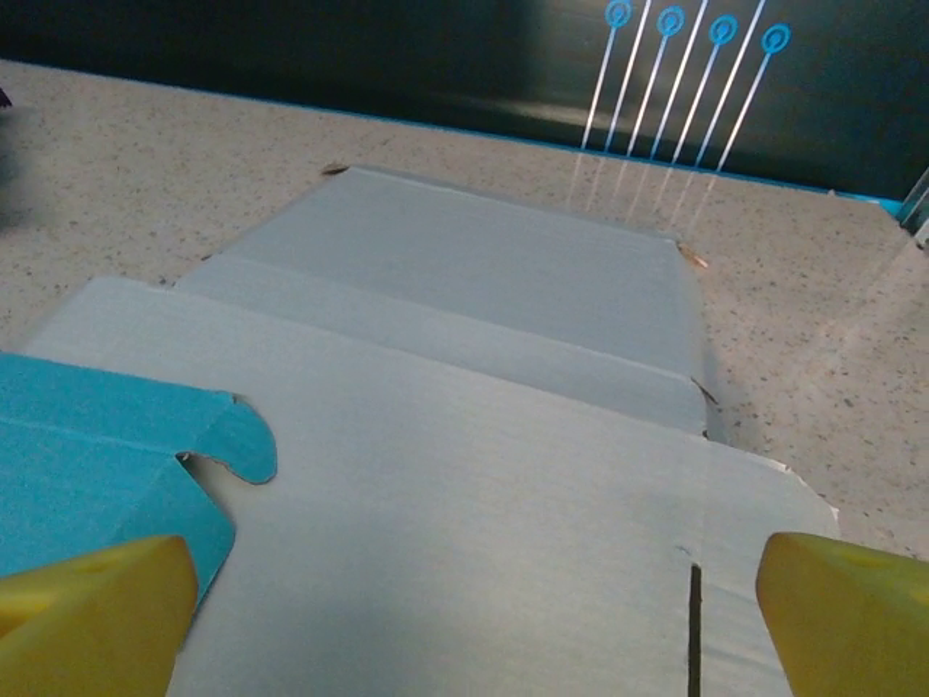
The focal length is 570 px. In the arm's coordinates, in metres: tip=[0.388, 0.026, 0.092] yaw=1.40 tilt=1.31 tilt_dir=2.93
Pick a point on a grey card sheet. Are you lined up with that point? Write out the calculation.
Grey card sheet: at (479, 479)
Where the gripper would land if lowered vertically: (442, 684)
Gap right in the picture ≈ 0.008 m
Gap up in the picture ≈ 0.051 m
Picture right, in the arm's axes = (cos(yaw), sin(yaw)) = (cos(1.40), sin(1.40)) = (0.170, 0.985)
Picture up, in the arm's axes = (-sin(yaw), cos(yaw)) = (-0.985, 0.170)
Move = gap right × picture right + gap up × picture up = 0.008 × (0.170, 0.985) + 0.051 × (-0.985, 0.170) = (-0.049, 0.017) m
Target = tip + move = (0.388, 0.026) + (-0.049, 0.017) = (0.339, 0.043) m
Distance to move = √((-0.049)² + 0.017²) = 0.052 m
Lined up (within 0.02 m)? 0.052 ≥ 0.02, so no
